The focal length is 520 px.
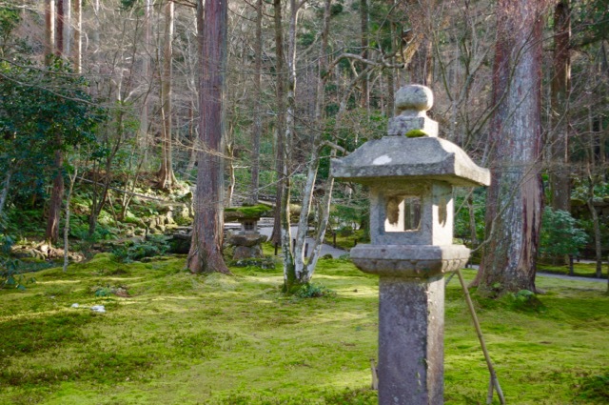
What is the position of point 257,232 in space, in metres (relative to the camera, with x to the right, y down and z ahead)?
(-1.27, 0.80, 14.11)

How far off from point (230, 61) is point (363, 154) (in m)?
9.31

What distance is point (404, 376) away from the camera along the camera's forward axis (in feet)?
10.1

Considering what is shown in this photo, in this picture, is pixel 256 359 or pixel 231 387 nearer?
pixel 231 387

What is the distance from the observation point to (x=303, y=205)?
8547mm

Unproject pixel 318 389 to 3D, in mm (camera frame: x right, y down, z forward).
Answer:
(114, 1545, 4328)

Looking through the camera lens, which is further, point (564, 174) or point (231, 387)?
point (564, 174)

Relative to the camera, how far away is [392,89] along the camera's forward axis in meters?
14.3

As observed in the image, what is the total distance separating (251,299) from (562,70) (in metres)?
9.38

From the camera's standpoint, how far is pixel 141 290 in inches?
360

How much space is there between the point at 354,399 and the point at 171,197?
49.6 feet

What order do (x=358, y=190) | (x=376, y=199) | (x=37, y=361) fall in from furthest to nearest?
(x=358, y=190), (x=37, y=361), (x=376, y=199)

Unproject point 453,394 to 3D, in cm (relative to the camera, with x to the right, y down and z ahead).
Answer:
(116, 150, 408)

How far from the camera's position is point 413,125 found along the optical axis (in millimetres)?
3119

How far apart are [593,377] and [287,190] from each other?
5.73 meters

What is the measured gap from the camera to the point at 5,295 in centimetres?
816

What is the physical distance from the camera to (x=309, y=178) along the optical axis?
8.56 meters

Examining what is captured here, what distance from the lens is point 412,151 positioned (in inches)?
118

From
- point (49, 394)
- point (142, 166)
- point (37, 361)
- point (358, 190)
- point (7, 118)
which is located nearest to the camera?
point (49, 394)

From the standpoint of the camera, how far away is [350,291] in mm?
9531

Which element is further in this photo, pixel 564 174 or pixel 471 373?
pixel 564 174

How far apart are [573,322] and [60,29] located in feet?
42.2

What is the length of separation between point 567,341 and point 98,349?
16.9 ft
